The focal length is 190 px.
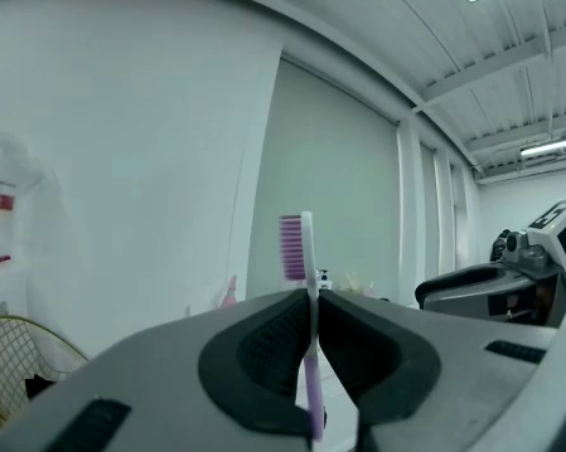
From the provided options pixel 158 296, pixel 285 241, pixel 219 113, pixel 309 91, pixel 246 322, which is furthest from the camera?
pixel 309 91

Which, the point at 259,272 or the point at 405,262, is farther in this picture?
the point at 405,262

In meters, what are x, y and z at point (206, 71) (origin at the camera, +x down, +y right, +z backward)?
(-0.833, -0.462, -0.832)

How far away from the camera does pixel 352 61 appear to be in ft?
4.205

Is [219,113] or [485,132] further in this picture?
[485,132]

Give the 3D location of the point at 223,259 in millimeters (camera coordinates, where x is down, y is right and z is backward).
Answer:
(160, -275, -890)

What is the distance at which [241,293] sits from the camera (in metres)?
0.921

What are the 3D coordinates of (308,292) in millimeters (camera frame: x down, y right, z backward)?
(38, 13, -105)

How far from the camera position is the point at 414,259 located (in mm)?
1592

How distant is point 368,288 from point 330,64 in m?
1.787

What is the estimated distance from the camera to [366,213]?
1504mm

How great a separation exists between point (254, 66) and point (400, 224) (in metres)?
1.889

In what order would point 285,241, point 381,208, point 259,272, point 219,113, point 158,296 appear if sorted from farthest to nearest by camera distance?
point 381,208
point 259,272
point 219,113
point 158,296
point 285,241

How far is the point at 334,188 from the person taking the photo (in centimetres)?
136.6

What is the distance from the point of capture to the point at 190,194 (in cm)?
83.5

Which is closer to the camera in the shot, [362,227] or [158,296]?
[158,296]

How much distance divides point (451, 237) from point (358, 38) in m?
2.609

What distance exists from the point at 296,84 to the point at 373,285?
1798 mm

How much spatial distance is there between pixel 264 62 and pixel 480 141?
3.591 m

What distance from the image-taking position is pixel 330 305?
96mm

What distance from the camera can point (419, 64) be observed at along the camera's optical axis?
1.185 m

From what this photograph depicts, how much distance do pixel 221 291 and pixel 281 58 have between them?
167.8cm

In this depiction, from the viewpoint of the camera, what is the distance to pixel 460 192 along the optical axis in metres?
2.358
